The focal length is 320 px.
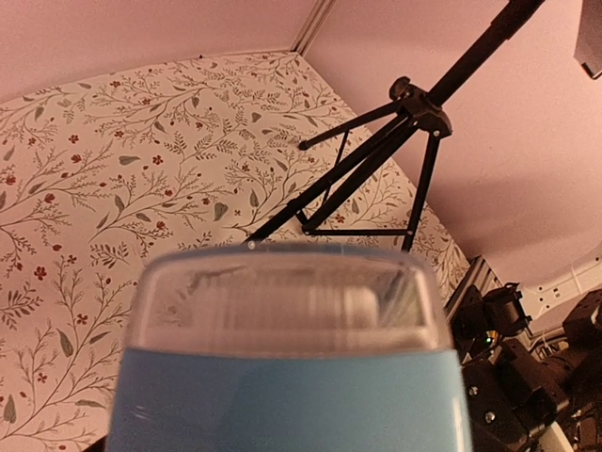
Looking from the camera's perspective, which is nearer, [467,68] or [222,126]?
[467,68]

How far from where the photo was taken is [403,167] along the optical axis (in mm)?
736

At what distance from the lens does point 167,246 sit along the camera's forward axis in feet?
1.288

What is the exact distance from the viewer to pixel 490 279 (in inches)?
26.85

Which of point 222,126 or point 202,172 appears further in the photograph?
point 222,126

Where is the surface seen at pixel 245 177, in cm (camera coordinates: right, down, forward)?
(-8.3, -7.0, 50.4)

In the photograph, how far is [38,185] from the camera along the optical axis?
0.338 m

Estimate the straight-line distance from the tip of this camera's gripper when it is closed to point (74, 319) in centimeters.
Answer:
33.2

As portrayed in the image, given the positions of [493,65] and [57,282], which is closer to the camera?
[57,282]

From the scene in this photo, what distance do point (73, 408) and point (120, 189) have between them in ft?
0.945

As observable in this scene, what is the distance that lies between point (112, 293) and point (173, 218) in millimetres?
132

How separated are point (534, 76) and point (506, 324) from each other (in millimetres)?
472

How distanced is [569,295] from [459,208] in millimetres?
363

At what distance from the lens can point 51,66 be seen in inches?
15.27

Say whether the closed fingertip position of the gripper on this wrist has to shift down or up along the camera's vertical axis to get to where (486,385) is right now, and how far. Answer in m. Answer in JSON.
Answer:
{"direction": "down", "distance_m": 0.050}

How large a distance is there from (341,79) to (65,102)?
2.097ft

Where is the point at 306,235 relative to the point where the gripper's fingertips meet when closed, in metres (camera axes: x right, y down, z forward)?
(0.012, -0.030, 0.405)

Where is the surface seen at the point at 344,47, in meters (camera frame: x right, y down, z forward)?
(0.118, -0.442, 0.729)

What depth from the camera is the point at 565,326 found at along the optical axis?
0.210 meters

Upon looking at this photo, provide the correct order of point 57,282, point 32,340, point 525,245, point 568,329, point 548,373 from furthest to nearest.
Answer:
point 525,245 → point 57,282 → point 32,340 → point 568,329 → point 548,373

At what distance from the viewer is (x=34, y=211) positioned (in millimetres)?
322

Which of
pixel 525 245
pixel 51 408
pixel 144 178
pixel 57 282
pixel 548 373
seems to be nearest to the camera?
pixel 548 373

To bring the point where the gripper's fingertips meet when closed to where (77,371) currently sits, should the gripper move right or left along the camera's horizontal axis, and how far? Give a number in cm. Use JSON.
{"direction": "left", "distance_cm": 24.4}

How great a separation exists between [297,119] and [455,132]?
13.79 inches

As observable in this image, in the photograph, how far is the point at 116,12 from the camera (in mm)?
398

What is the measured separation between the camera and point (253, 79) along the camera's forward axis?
2.106ft

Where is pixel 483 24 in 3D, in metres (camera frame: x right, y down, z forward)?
(0.374, -0.396, 0.487)
